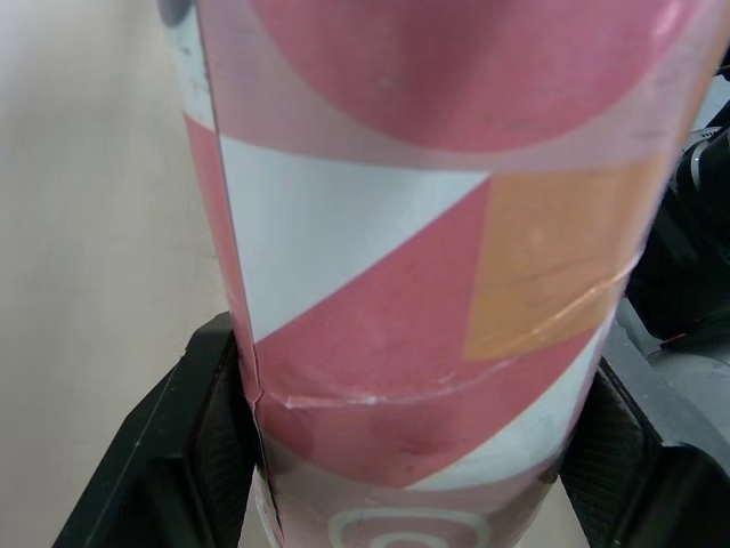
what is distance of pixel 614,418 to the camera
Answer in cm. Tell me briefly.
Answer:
In camera coordinates, pixel 614,418 has a depth of 6.2 cm.
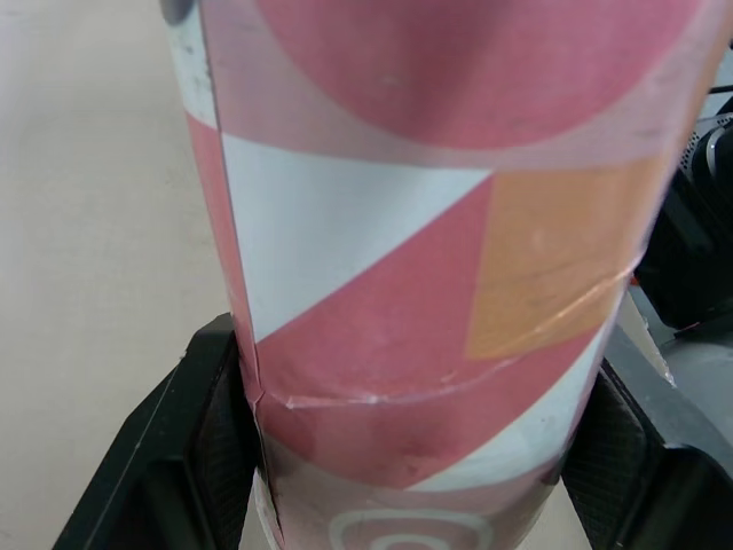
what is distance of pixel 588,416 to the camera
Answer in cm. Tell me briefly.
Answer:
In camera coordinates, pixel 588,416 has a depth of 6.9 cm.
